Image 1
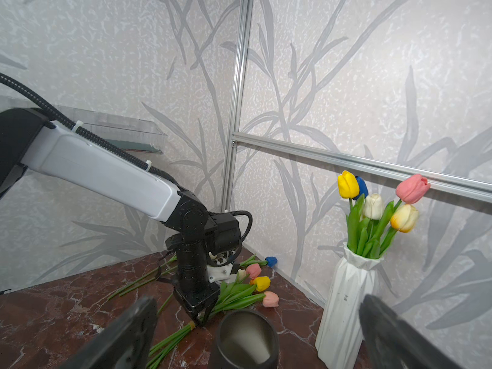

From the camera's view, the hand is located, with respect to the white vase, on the left.
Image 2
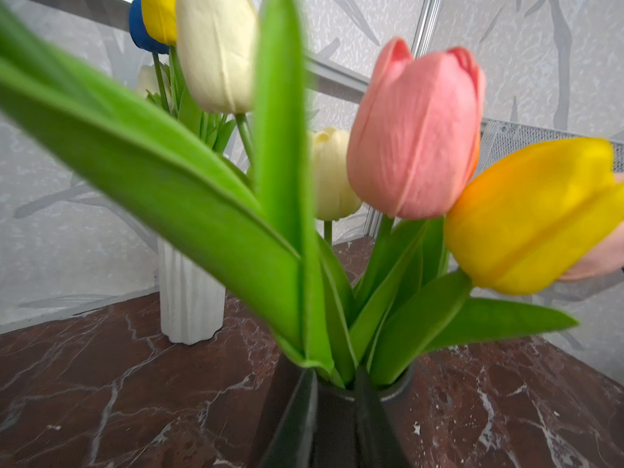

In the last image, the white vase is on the left.
